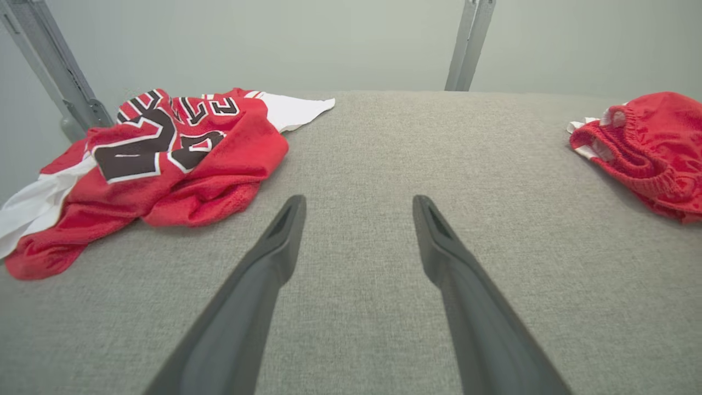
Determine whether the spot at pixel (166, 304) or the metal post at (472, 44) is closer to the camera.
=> It looks like the spot at pixel (166, 304) is nearer.
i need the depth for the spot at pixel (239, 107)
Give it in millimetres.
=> The depth is 262 mm.
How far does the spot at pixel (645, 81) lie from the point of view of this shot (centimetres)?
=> Somewhere near 75.2 cm.
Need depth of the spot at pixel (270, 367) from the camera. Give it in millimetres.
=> Depth: 149 mm.
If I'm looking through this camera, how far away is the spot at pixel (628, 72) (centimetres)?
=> Close to 73.3 cm.
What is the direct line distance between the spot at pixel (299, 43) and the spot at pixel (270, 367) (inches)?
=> It's about 27.1 in.
